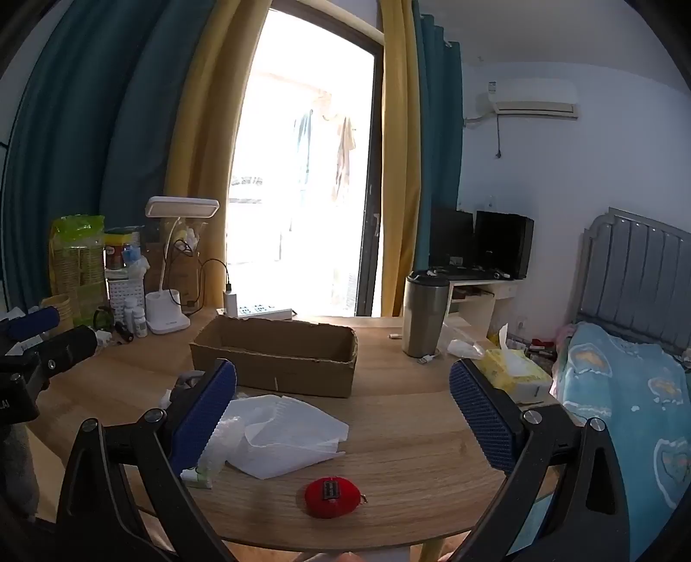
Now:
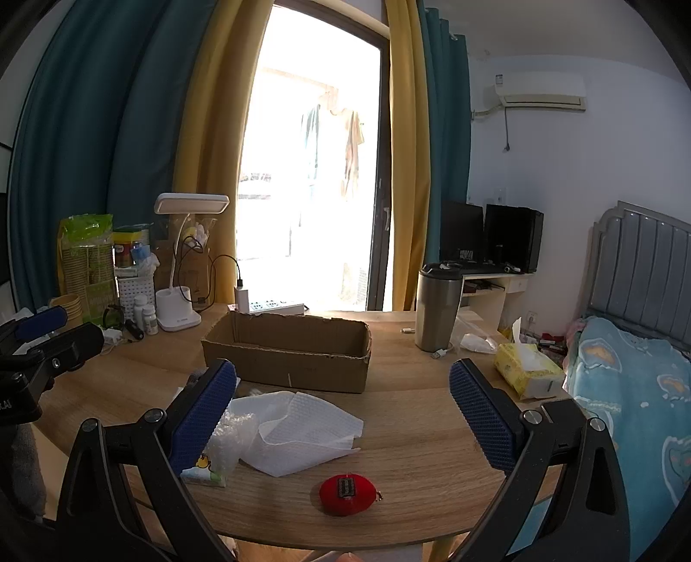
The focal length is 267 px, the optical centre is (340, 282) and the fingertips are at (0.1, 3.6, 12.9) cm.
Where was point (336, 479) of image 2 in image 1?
[321, 481]
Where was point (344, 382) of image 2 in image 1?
[330, 387]
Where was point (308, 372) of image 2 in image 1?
[294, 376]
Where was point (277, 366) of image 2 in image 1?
[264, 370]
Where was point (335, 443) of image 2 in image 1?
[319, 447]
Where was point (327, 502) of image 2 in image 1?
[312, 505]
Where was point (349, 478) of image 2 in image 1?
[334, 481]
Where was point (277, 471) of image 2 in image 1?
[261, 474]
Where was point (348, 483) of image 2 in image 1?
[333, 485]
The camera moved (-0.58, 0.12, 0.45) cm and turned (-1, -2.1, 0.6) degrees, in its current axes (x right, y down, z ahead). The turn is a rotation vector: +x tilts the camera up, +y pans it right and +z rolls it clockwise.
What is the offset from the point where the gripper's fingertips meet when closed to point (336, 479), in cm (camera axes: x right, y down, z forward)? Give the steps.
Same point in image 1: (321, 481)
Lens distortion: too large to triangulate
Estimated depth ≈ 20.0 cm
Right of the camera ≈ -0.4 cm
Down from the camera ≈ 18.4 cm
Offset = (right, down, depth) - fingertips = (-0.4, 18.4, 20.0) - (0.1, 3.6, 12.9) = (-0.5, 14.8, 7.1) cm
Between the fingers? no
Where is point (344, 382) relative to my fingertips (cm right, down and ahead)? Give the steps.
Same point in image 1: (330, 387)
Lens distortion: small
Without the rotation = (330, 387) rotated by (1, 2.1, -0.6) degrees = (341, 382)
Shift in x = 341 - 344 = -3 px, too small to triangulate
Estimated depth ≈ 36.1 cm
Right of the camera ≈ 0.5 cm
Down from the camera ≈ 14.2 cm
Offset = (right, down, depth) - fingertips = (0.5, 14.2, 36.1) - (0.1, 3.6, 12.9) = (0.4, 10.6, 23.2) cm
Between the fingers? no
